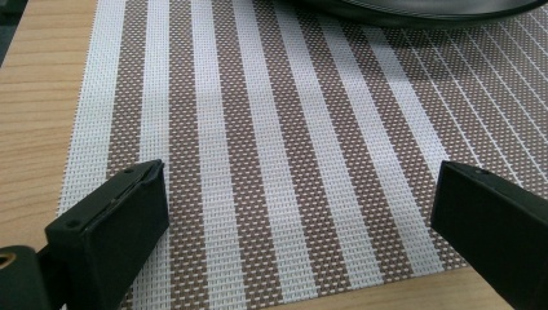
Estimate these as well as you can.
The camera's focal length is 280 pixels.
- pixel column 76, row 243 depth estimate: 0.054 m
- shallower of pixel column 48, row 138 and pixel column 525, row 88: pixel column 48, row 138
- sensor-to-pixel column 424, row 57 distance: 0.147 m
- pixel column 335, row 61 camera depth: 0.140 m
